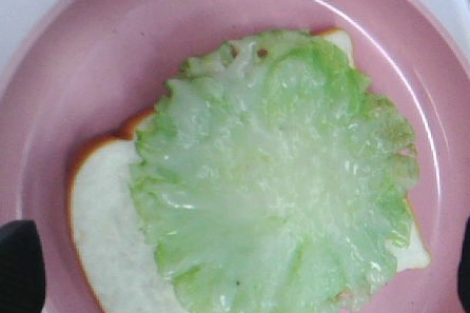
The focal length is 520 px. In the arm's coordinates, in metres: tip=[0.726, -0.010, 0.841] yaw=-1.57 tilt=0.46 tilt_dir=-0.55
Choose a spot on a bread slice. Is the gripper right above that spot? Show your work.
Bread slice: at (138, 299)
Going straight down, the gripper lands at: (197, 206)
Offset right in the picture ≈ -0.020 m
Offset up in the picture ≈ -0.034 m
Picture right, in the arm's axes = (cos(yaw), sin(yaw)) = (cos(-1.57), sin(-1.57)) = (0.001, -1.000)
Picture up, in the arm's axes = (-sin(yaw), cos(yaw)) = (1.000, 0.001)
Move = offset right · picture right + offset up · picture up = -0.020 · (0.001, -1.000) + (-0.034) · (1.000, 0.001) = (-0.034, 0.020) m
Goal = tip + move = (0.726, -0.010) + (-0.034, 0.020) = (0.692, 0.010) m
Distance to move = √((-0.034)² + 0.020²) = 0.039 m
Lined up (within 0.02 m)? 0.039 ≥ 0.02, so no
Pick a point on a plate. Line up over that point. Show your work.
Plate: at (96, 62)
Going straight down, the gripper lands at: (197, 206)
Offset right in the picture ≈ -0.037 m
Offset up in the picture ≈ 0.053 m
Picture right, in the arm's axes = (cos(yaw), sin(yaw)) = (cos(-1.57), sin(-1.57)) = (0.001, -1.000)
Picture up, in the arm's axes = (-sin(yaw), cos(yaw)) = (1.000, 0.001)
Move = offset right · picture right + offset up · picture up = -0.037 · (0.001, -1.000) + 0.053 · (1.000, 0.001) = (0.053, 0.037) m
Goal = tip + move = (0.726, -0.010) + (0.053, 0.037) = (0.779, 0.027) m
Distance to move = √(0.053² + 0.037²) = 0.065 m
Lined up before the move (within 0.02 m)? 0.065 ≥ 0.02, so no
